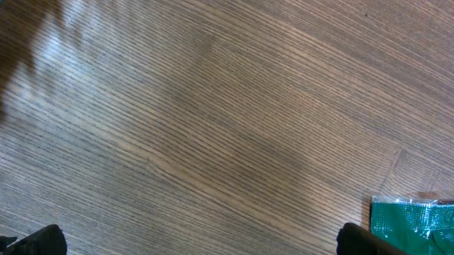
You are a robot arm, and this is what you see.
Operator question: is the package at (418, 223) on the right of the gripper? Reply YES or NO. YES
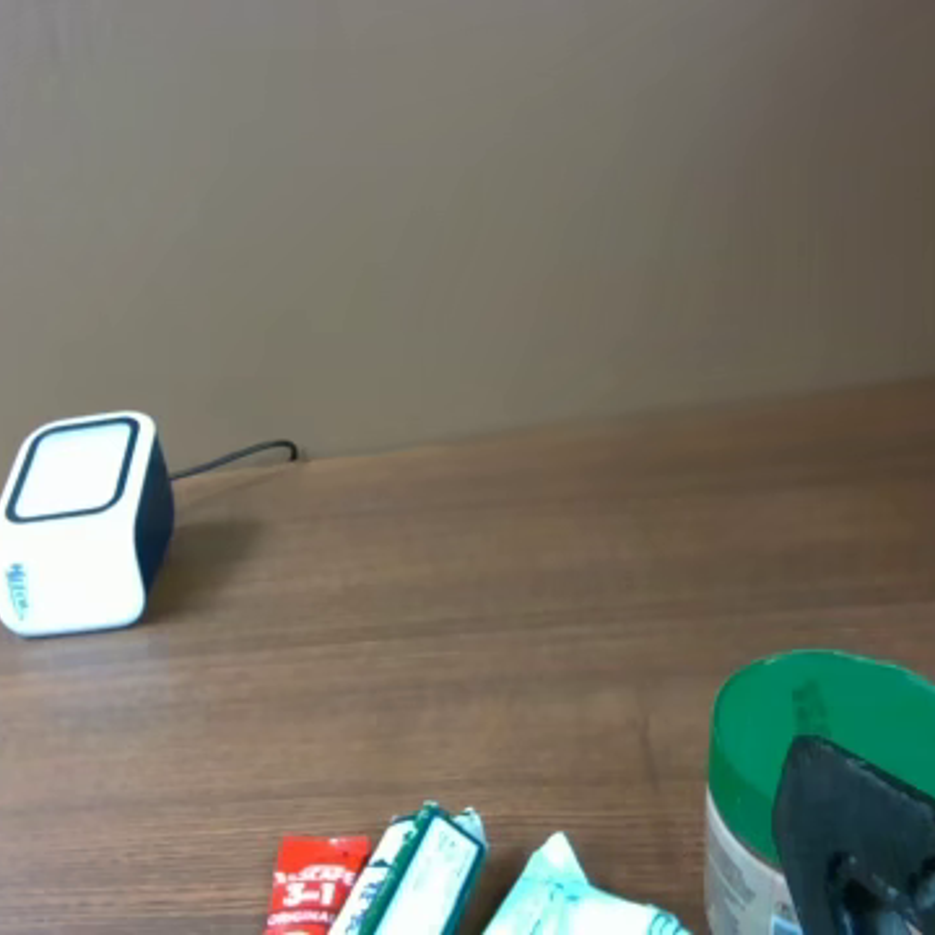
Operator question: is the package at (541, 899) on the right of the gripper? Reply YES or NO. YES
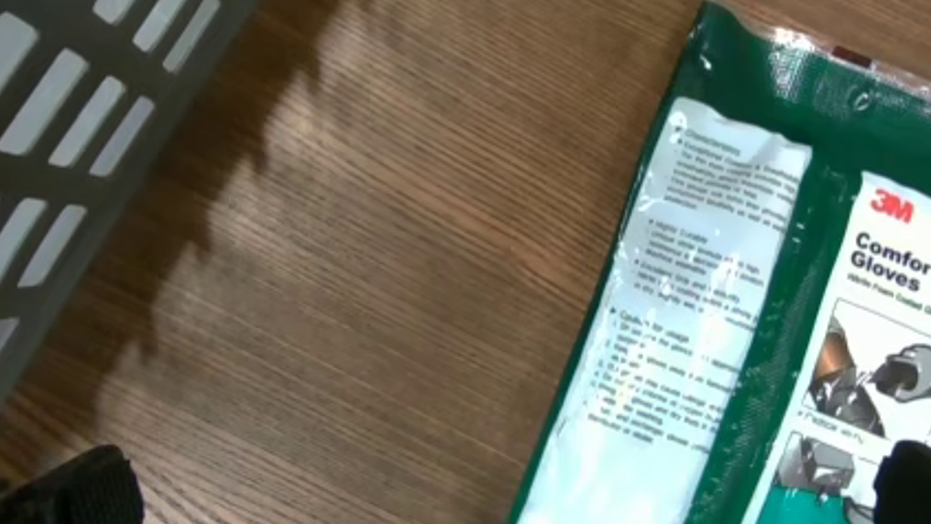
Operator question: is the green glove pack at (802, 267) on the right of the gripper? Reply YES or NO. YES
